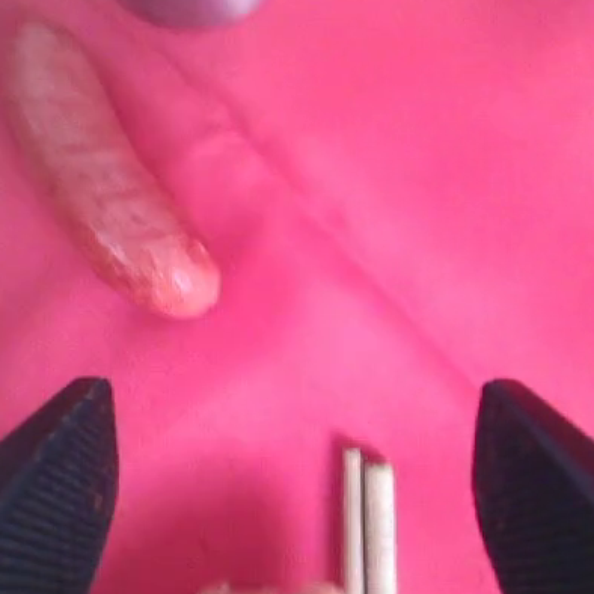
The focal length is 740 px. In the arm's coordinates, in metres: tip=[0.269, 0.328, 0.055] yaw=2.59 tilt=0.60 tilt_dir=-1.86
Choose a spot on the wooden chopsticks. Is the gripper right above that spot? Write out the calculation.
Wooden chopsticks: at (365, 534)
Spot straight below the gripper: (340, 419)
Offset right in the picture: about 0.007 m
Offset up in the picture: about -0.026 m
Picture right, in the arm's axes = (cos(yaw), sin(yaw)) = (cos(2.59), sin(2.59)) = (-0.852, 0.524)
Picture up, in the arm's axes = (-sin(yaw), cos(yaw)) = (-0.524, -0.852)
Move = offset right * picture right + offset up * picture up = 0.007 * (-0.852, 0.524) + (-0.026) * (-0.524, -0.852) = (0.008, 0.026) m
New position = tip + move = (0.269, 0.328) + (0.008, 0.026) = (0.277, 0.354) m
Distance to move = sqrt(0.008^2 + 0.026^2) = 0.027 m
Lined up (within 0.02 m)? 0.027 >= 0.02, so no
